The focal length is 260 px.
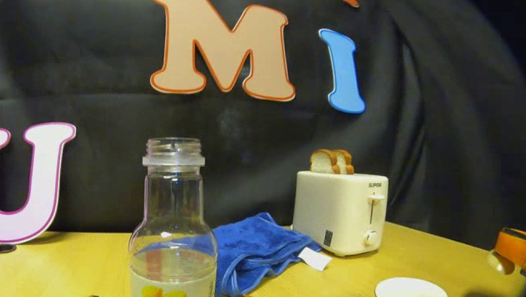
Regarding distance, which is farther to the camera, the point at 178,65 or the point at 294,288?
the point at 178,65

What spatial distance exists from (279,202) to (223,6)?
0.620 meters

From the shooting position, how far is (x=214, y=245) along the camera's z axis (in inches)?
5.63

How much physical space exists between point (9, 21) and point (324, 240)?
0.996 meters

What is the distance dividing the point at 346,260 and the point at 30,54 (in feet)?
2.911

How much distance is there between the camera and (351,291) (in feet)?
1.040

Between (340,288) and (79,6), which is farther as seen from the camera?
(79,6)

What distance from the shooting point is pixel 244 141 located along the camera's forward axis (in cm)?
64.4

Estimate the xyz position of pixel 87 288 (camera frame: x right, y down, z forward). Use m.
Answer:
(-0.214, 0.205, 0.223)

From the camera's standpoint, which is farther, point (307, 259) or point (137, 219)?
point (137, 219)

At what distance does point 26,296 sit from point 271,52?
0.766m

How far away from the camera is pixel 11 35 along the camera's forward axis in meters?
0.361

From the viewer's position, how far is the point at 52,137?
43.0cm

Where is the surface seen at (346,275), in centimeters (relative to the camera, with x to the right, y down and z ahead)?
(16.4, 22.8, 37.9)

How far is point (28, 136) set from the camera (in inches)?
15.84

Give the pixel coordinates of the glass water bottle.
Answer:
(170, 272)

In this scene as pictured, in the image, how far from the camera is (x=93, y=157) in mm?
479

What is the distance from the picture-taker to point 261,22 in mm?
645
